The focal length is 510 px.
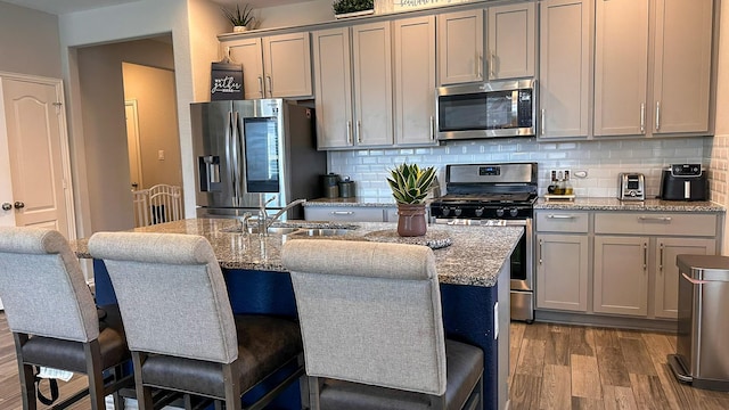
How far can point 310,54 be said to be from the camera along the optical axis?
4453 millimetres

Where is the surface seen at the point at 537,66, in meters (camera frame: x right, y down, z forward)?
(1.29, -1.04, 3.78)

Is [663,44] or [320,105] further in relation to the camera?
[320,105]

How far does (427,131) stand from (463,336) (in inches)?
102

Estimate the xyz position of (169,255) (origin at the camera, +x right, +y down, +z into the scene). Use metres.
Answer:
(-0.59, 0.15, 1.51)

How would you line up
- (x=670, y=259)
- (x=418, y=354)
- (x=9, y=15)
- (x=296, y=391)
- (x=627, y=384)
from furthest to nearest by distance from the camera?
(x=9, y=15) → (x=670, y=259) → (x=627, y=384) → (x=296, y=391) → (x=418, y=354)

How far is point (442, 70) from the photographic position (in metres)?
4.07

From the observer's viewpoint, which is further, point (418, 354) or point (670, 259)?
point (670, 259)

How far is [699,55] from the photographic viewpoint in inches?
134

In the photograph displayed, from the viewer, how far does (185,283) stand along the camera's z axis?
1.57 m

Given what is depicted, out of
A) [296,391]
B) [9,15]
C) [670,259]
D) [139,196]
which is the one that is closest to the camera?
[296,391]

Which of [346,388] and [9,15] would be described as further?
[9,15]

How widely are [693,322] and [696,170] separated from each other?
1349 millimetres

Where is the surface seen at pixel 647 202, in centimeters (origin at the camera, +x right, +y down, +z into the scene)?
(202, -2, 360)

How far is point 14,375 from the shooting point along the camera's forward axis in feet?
10.0

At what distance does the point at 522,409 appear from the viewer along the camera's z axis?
2529mm

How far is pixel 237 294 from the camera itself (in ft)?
7.37

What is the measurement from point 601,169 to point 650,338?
1.34 metres

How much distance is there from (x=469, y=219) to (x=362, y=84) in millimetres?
1509

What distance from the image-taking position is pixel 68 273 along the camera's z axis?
5.68ft

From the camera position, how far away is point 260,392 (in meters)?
2.27

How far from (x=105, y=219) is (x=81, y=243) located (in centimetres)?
343

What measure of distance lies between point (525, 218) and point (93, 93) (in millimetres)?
4580
